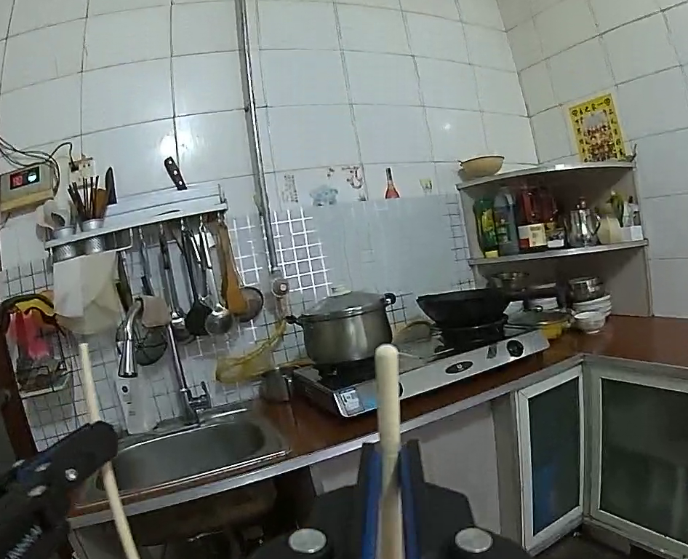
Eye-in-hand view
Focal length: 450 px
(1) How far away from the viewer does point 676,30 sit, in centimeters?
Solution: 117 centimeters
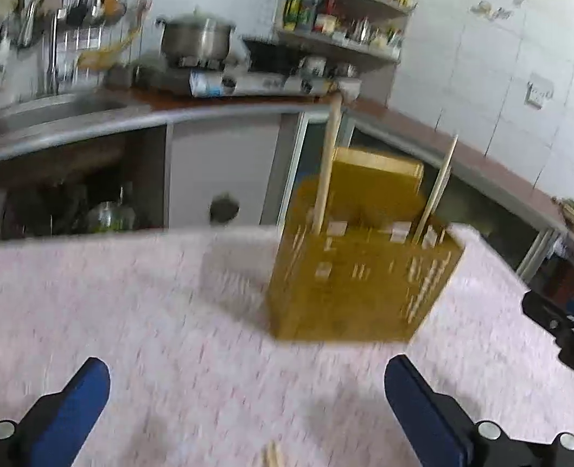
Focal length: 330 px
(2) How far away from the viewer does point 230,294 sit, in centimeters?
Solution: 34 centimeters
